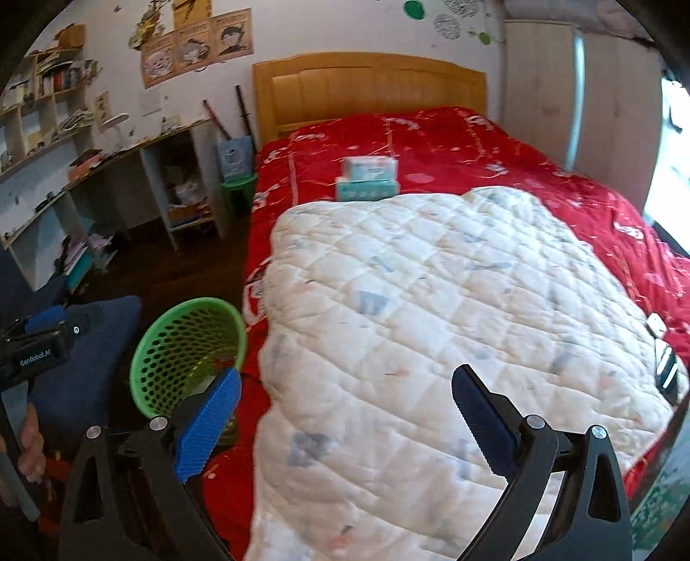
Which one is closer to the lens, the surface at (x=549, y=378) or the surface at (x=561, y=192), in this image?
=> In the comparison between the surface at (x=549, y=378) and the surface at (x=561, y=192), the closer to the camera is the surface at (x=549, y=378).
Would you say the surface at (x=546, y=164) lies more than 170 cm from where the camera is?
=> no
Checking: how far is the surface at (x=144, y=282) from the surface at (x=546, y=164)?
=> The surface at (x=144, y=282) and the surface at (x=546, y=164) are 244.7 cm apart.
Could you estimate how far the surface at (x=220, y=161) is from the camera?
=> Looking through the camera, the surface at (x=220, y=161) is about 146.1 cm away.
